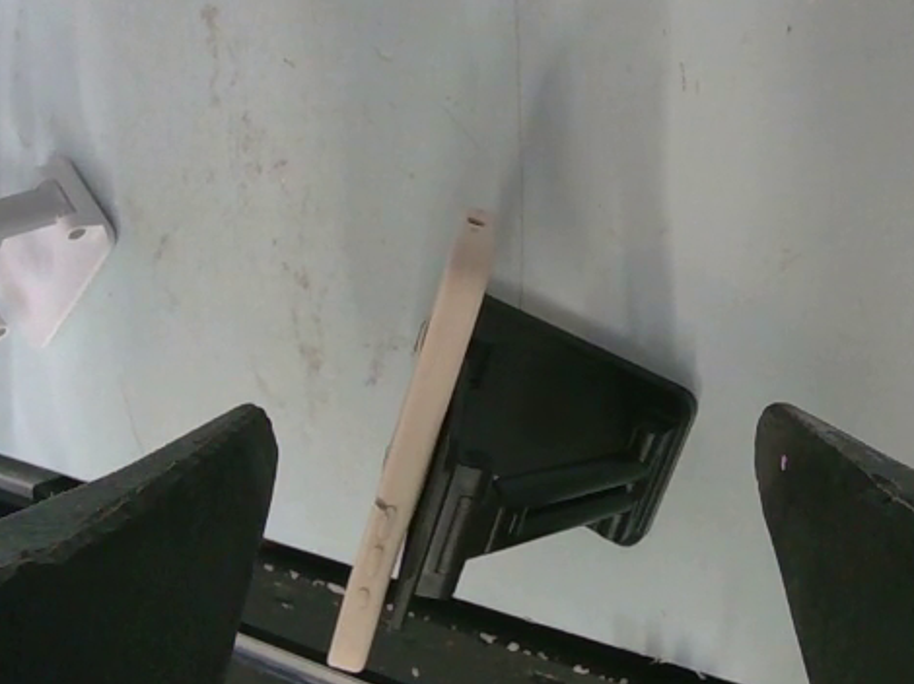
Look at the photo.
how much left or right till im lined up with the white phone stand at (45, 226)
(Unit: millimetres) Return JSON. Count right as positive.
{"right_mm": -249}

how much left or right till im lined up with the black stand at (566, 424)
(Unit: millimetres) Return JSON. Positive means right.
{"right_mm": 21}

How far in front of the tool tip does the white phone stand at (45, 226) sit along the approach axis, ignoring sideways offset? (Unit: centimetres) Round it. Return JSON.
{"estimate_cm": 24}

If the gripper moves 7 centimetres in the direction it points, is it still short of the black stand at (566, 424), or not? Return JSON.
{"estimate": true}

